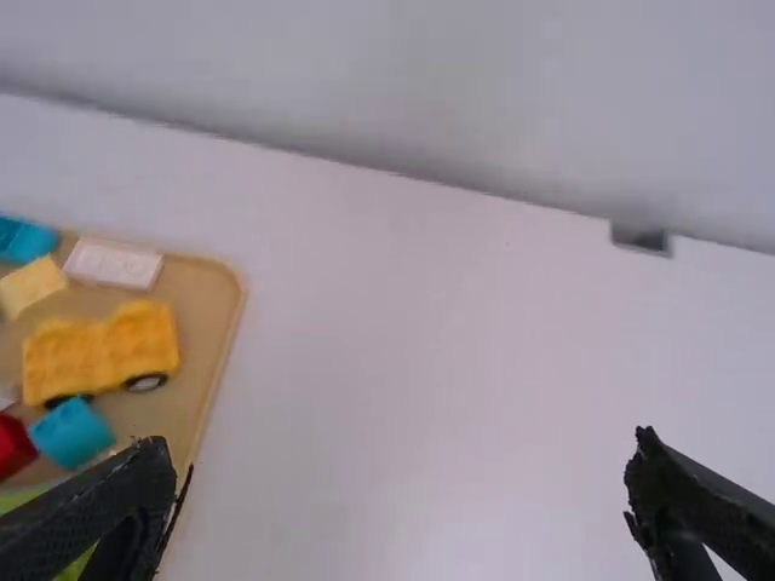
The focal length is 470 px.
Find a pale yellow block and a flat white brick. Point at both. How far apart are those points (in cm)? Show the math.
Pale yellow block: pixel (30, 287), depth: about 33.4 cm
Flat white brick: pixel (113, 263), depth: about 36.3 cm
Difference across the image: about 4.6 cm
Depth difference = 36.3 - 33.4 = 2.9 cm
Straight-line distance = sqrt(difference across the image^2 + depth difference^2) = sqrt(4.6^2 + 2.9^2) = 5.4 cm
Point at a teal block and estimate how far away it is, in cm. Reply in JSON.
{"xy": [73, 432], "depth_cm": 29.2}
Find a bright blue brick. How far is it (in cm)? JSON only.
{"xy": [23, 240], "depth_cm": 34.9}
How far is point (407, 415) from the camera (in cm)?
36.0
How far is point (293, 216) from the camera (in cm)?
42.1
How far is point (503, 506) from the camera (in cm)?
34.3
